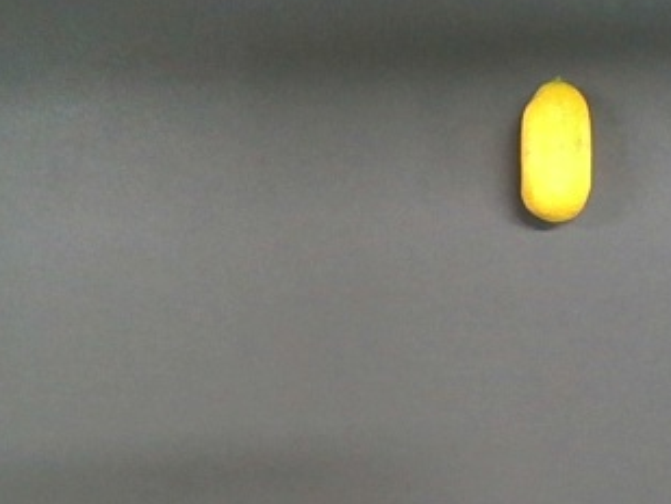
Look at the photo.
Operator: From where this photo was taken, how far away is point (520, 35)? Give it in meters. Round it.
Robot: 0.56m
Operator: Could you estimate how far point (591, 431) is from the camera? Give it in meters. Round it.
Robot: 0.57m
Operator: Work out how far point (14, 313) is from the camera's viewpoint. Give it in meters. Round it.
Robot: 0.61m
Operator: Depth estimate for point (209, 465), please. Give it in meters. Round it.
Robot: 0.60m
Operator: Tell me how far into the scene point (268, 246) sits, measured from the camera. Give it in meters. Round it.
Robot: 0.59m
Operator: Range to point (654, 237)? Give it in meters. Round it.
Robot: 0.56m
